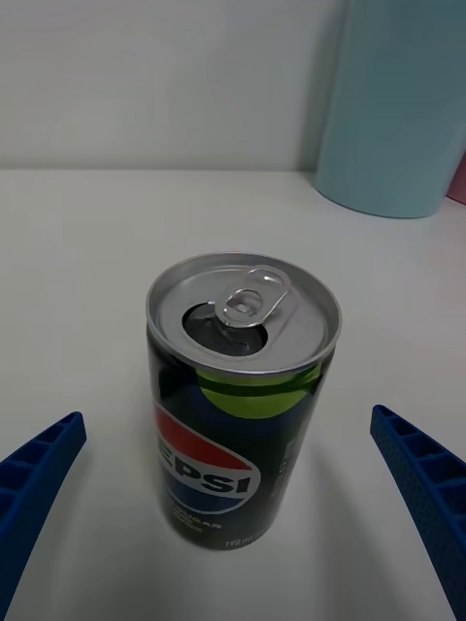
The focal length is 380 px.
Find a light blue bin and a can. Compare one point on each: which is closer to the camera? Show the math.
Light blue bin: pixel (397, 123), depth: about 35.8 cm
Can: pixel (238, 367), depth: about 8.7 cm
Depths: 8.7 < 35.8
Closer to the camera: can
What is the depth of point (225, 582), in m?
0.136
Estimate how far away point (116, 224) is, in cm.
35.6
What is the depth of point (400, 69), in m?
0.334
